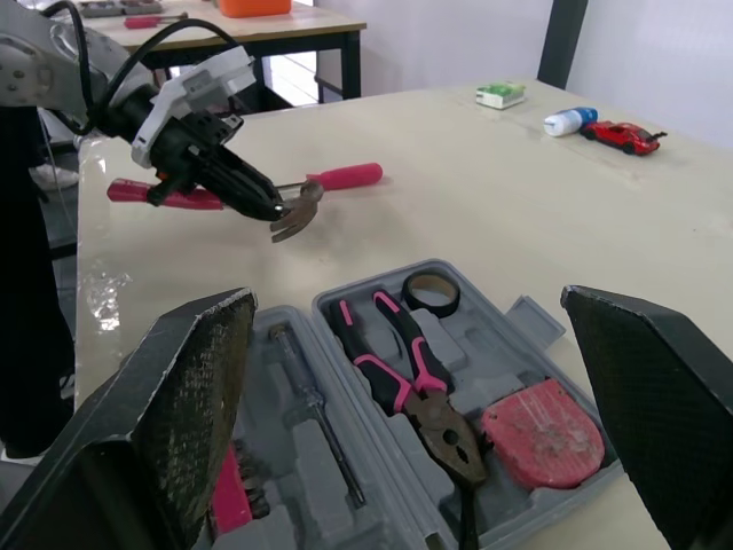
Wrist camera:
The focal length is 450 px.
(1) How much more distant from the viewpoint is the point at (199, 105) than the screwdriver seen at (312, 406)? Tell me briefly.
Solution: Around 58 millimeters deeper.
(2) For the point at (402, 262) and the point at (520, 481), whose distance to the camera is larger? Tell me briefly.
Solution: My answer is the point at (402, 262).
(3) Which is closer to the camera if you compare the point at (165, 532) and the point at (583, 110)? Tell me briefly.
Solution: Going with the point at (165, 532).
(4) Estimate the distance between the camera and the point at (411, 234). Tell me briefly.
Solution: Looks like 437 millimeters.
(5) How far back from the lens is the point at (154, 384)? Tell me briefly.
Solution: Its depth is about 60 millimeters.
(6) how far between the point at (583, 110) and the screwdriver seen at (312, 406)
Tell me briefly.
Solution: I'd say 594 millimeters.
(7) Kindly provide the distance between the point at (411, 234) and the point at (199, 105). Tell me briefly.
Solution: Around 217 millimeters.
